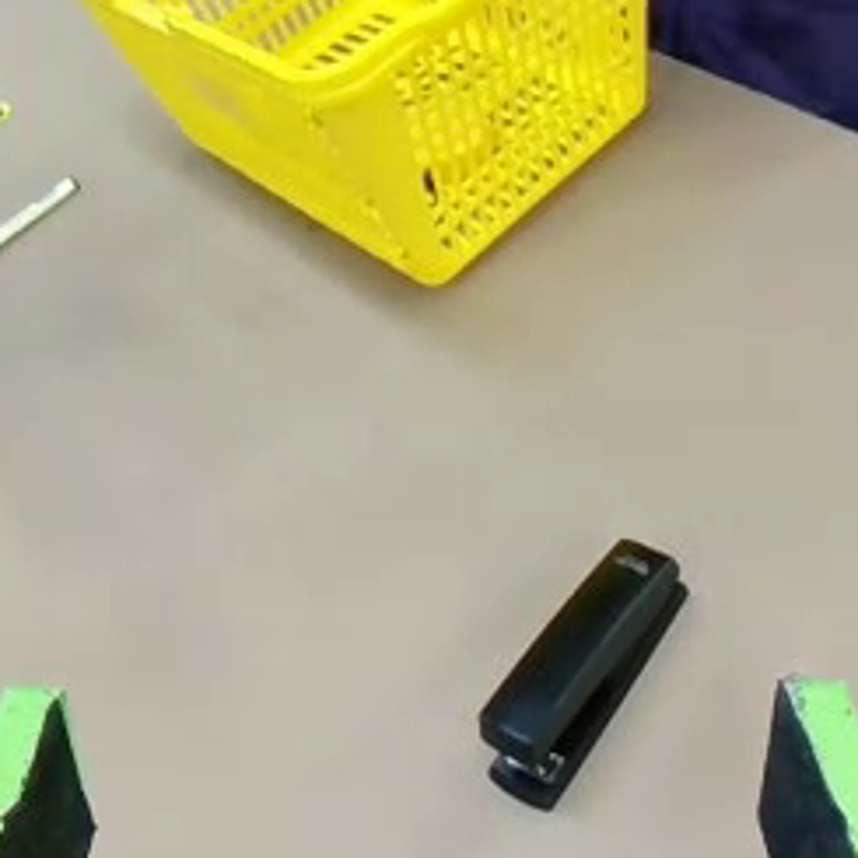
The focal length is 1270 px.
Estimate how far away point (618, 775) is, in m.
0.509
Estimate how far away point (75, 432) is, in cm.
74.4
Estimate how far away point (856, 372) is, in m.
0.606
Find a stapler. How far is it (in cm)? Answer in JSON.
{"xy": [583, 674], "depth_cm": 50.3}
